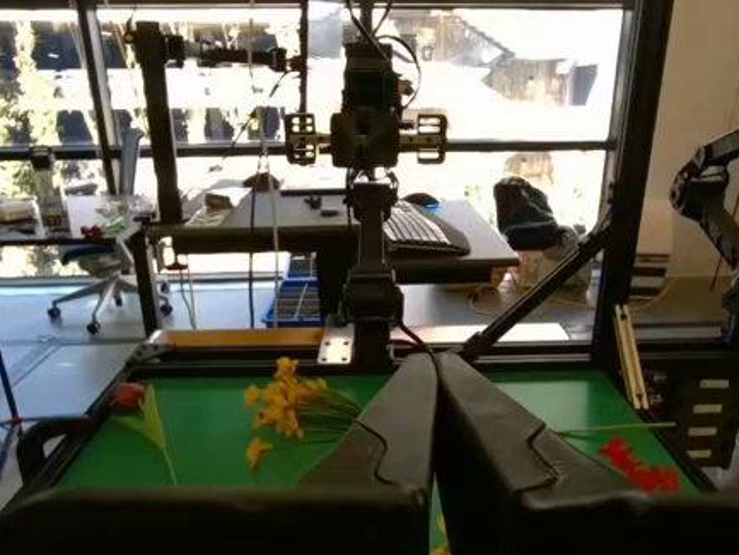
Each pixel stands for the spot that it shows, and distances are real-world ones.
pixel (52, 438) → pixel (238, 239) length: 0.54 meters
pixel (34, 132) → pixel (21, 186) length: 0.33 meters
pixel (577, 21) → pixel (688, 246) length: 1.50 meters
